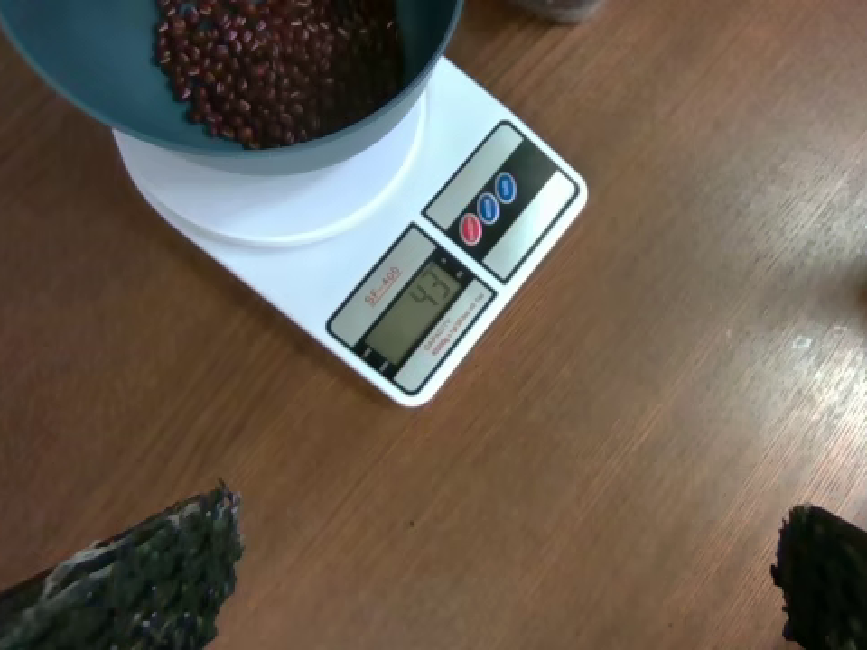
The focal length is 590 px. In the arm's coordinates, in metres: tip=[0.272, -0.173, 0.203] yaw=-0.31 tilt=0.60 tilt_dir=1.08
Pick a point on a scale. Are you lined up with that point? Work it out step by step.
Scale: pixel (392, 242)
Spot straight below the gripper: (467, 446)
Offset right in the picture ≈ -0.041 m
Offset up in the picture ≈ 0.100 m
Picture right, in the arm's axes = (cos(yaw), sin(yaw)) = (cos(-0.31), sin(-0.31)) = (0.952, -0.305)
Picture up, in the arm's axes = (-sin(yaw), cos(yaw)) = (0.305, 0.952)
Move = offset right × picture right + offset up × picture up = -0.041 × (0.952, -0.305) + 0.100 × (0.305, 0.952) = (-0.009, 0.108) m
New position = tip + move = (0.272, -0.173) + (-0.009, 0.108) = (0.263, -0.065) m
Length of the move = √((-0.009)² + 0.108²) = 0.108 m
Lined up (within 0.02 m)? 0.108 ≥ 0.02, so no
